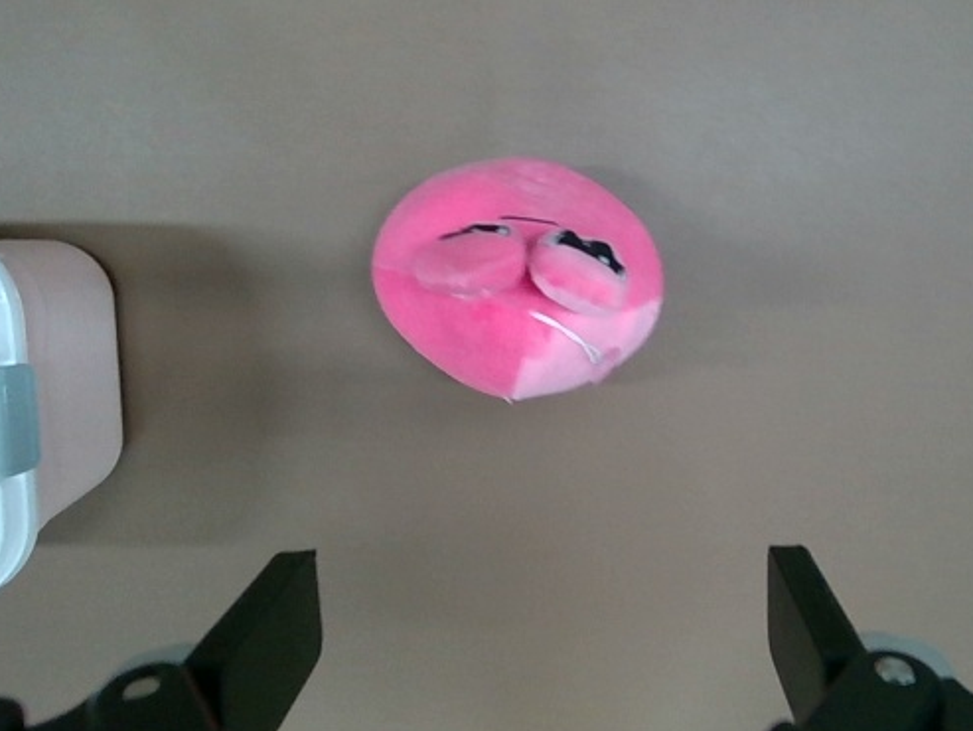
Q1. is it lined up with the toy seen at x=522, y=279 within 2.3 cm or not
Reply YES or NO.
A1. NO.

Q2. tcp to the toy seen at x=522, y=279 along the approach axis, how far
Round it. Tell me briefly.
A2. Around 25 cm forward.

